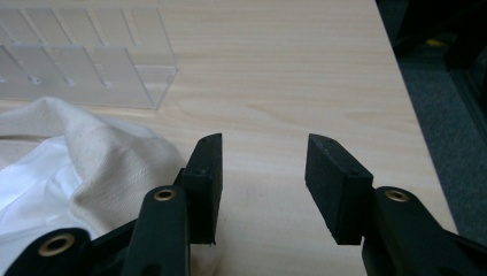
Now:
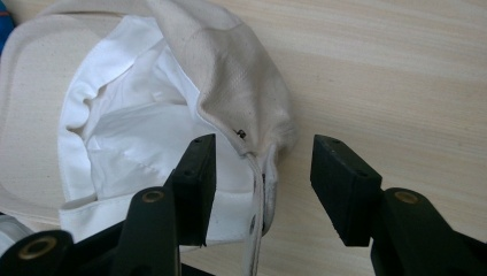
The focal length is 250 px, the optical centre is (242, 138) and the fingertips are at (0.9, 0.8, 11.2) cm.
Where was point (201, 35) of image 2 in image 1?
[101, 130]
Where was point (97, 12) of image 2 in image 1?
[12, 136]
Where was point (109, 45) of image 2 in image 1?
[17, 170]
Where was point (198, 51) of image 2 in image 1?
[93, 145]
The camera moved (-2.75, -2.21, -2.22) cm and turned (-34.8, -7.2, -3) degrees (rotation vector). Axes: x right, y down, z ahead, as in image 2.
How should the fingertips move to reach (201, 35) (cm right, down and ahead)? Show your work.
In image 1: (101, 130)
Lens distortion: small
Without the rotation = (101, 130) rotated by (34.8, 7.2, 3) degrees = (117, -50)
Parallax in y = -50 - 35 = -85 px
Pixels from centre = -50 - 138 = -188 px
Depth = (focal length × move down - pixels from centre × move ahead) / parallax = (250 × (-2.21) - (-188) × (-2.22)) / (-85) = (-552.5 - 417.36) / (-85) = -969.86 / (-85) = 11.4 cm
Right of the camera = (x - centre x) × depth / focal length = (201 - 242) × 11.4 / 250 = -1.9 cm
Down from the camera = (y - centre y) × depth / focal length = (35 - 138) × 11.4 / 250 = -4.7 cm
Offset = (right, down, depth) - fingertips = (-1.9, -4.7, 11.4) - (0.9, 0.8, 11.2) = (-2.8, -5.5, 0.2) cm
Between the fingers? no
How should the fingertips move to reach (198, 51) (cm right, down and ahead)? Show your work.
In image 1: (93, 145)
Lens distortion: small
Without the rotation = (93, 145) rotated by (34.8, 7.2, 3) degrees = (113, -29)
Parallax in x = 113 - 198 = -85 px
Pixels from centre = 113 - 242 = -129 px
Depth = (focal length × move right - pixels from centre × move ahead) / parallax = (250 × (-2.75) - (-129) × (-2.22)) / (-85) = (-687.5 - 286.38) / (-85) = -973.88 / (-85) = 11.5 cm
Right of the camera = (x - centre x) × depth / focal length = (198 - 242) × 11.5 / 250 = -2.0 cm
Down from the camera = (y - centre y) × depth / focal length = (51 - 138) × 11.5 / 250 = -4.0 cm
Offset = (right, down, depth) - fingertips = (-2.0, -4.0, 11.5) - (0.9, 0.8, 11.2) = (-2.9, -4.8, 0.3) cm
Between the fingers? no
